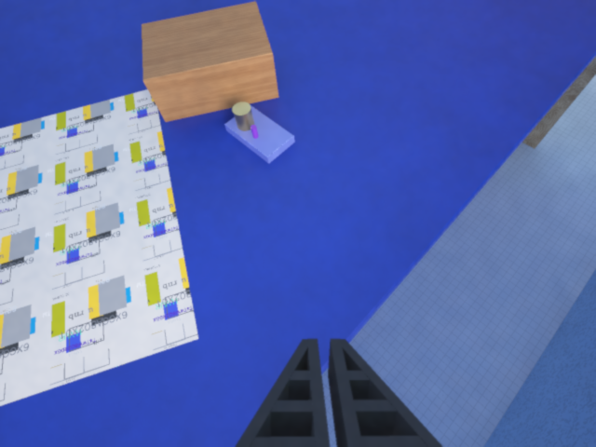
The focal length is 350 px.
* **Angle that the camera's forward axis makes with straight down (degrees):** 28
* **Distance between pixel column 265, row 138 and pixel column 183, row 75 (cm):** 9.8
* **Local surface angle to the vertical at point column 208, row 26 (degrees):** 90
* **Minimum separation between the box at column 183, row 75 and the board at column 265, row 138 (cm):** 1.2
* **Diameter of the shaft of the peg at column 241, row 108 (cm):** 1.8
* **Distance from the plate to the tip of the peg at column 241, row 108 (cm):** 2.1
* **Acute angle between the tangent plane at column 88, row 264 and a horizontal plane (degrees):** 0
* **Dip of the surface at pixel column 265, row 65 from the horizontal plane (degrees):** 90
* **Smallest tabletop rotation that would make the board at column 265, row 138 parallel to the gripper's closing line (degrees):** 44
